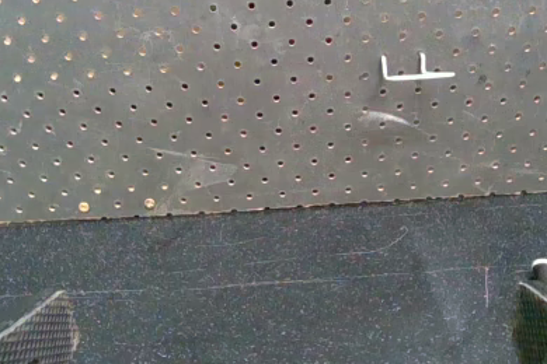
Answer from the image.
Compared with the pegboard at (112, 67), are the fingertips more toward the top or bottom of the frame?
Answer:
bottom
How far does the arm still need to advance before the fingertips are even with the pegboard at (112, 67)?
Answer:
roughly 23.0 centimeters
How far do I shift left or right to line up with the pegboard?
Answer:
13.4 centimeters left
